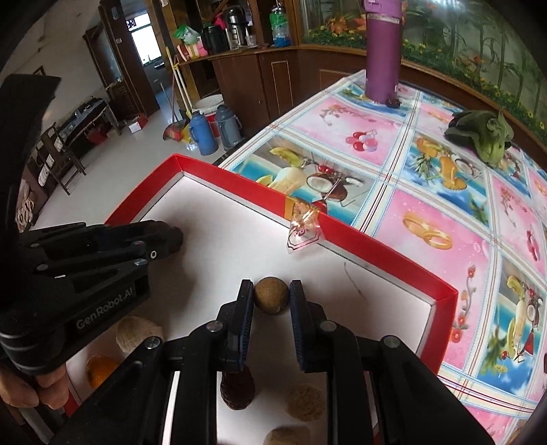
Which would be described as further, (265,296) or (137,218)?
(137,218)

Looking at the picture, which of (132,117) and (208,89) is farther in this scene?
(132,117)

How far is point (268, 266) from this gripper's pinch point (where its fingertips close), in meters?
0.016

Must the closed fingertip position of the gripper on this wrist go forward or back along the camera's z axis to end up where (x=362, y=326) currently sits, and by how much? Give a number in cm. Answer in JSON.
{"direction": "back", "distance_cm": 2.0}

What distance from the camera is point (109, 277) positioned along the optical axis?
0.068 meters

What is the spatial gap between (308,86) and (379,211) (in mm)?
1244

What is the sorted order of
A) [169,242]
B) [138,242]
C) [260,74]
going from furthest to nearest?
[260,74]
[169,242]
[138,242]

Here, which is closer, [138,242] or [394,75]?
[138,242]

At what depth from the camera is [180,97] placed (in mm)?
1505

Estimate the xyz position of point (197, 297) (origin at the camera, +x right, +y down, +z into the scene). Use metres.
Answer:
(-0.048, 0.044, 0.129)

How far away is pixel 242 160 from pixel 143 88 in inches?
135.49

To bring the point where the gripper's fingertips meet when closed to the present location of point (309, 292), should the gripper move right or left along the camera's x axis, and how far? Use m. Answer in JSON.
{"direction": "right", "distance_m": 0.023}

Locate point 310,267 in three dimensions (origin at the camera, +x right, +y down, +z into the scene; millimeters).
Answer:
(26, 24, 134)

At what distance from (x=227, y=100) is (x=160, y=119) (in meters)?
1.585

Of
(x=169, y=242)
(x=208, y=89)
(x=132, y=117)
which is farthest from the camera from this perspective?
(x=132, y=117)

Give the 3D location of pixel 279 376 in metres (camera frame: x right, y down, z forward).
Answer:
(0.005, 0.082, 0.099)

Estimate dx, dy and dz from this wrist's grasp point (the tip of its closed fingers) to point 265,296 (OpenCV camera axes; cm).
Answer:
(-0.4, -0.1, -2.1)

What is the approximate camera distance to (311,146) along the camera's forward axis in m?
0.211

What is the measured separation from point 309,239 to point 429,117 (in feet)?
1.117

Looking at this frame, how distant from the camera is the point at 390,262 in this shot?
0.111m

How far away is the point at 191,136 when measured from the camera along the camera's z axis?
135.7cm

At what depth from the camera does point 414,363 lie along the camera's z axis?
4.9 cm

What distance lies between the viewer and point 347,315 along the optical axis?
0.375 feet

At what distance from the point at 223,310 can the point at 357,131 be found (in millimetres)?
245

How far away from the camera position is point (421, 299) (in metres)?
0.109

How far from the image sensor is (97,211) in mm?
1403

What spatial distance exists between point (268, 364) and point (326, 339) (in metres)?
0.053
